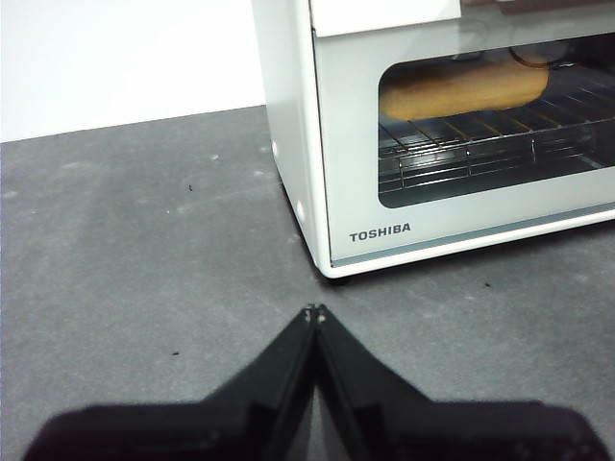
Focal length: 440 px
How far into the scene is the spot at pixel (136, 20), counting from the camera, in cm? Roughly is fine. 61 centimetres
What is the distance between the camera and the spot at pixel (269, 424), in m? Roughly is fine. 0.07 metres
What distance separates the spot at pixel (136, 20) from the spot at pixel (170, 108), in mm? 126 millimetres
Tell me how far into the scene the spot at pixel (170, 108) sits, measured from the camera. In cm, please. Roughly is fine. 68 centimetres
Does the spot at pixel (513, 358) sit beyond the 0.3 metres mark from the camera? no
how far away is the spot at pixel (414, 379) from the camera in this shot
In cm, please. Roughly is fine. 25 centimetres
